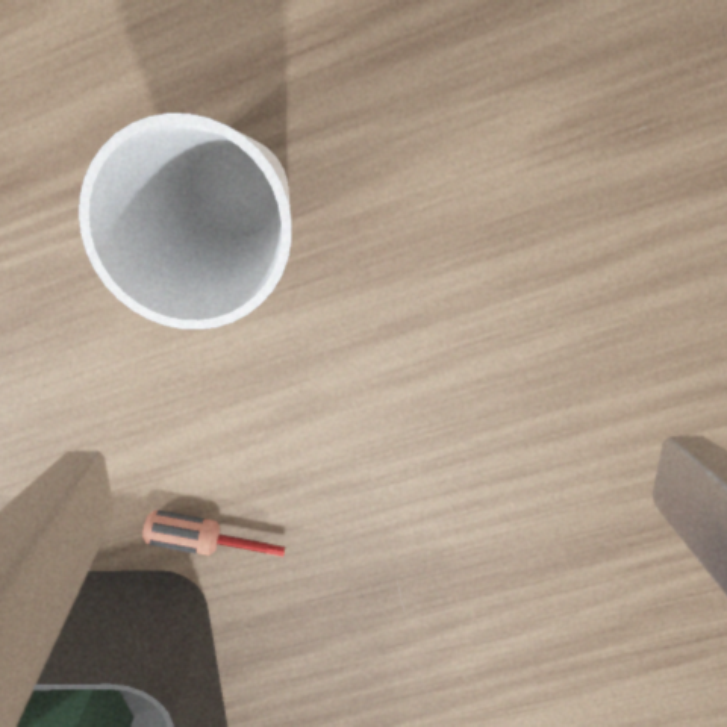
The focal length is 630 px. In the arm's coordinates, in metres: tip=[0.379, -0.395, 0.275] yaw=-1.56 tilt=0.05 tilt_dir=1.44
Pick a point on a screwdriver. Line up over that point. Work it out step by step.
Screwdriver: at (196, 535)
Where the gripper would land: (362, 243)
Error right in the image ≈ -0.094 m
Error up in the image ≈ -0.158 m
Image right, in the arm's axes = (cos(yaw), sin(yaw)) = (cos(-1.56), sin(-1.56)) = (0.011, -1.000)
Image up, in the arm's axes = (-sin(yaw), cos(yaw)) = (1.000, 0.011)
Move = error right × image right + error up × image up = -0.094 × (0.011, -1.000) + (-0.158) × (1.000, 0.011) = (-0.159, 0.092) m
Target = tip + move = (0.379, -0.395) + (-0.159, 0.092) = (0.220, -0.303) m
Length of the move = √((-0.159)² + 0.092²) = 0.184 m
Lined up already (within 0.02 m)? 0.184 ≥ 0.02, so no
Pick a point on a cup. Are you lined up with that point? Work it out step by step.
Cup: at (187, 220)
Where the gripper would land: (362, 243)
Error right in the image ≈ -0.080 m
Error up in the image ≈ 0.017 m
Image right, in the arm's axes = (cos(yaw), sin(yaw)) = (cos(-1.56), sin(-1.56)) = (0.011, -1.000)
Image up, in the arm's axes = (-sin(yaw), cos(yaw)) = (1.000, 0.011)
Move = error right × image right + error up × image up = -0.080 × (0.011, -1.000) + 0.017 × (1.000, 0.011) = (0.016, 0.080) m
Target = tip + move = (0.379, -0.395) + (0.016, 0.080) = (0.395, -0.315) m
Length of the move = √(0.016² + 0.080²) = 0.082 m
Lined up (within 0.02 m)? 0.082 ≥ 0.02, so no
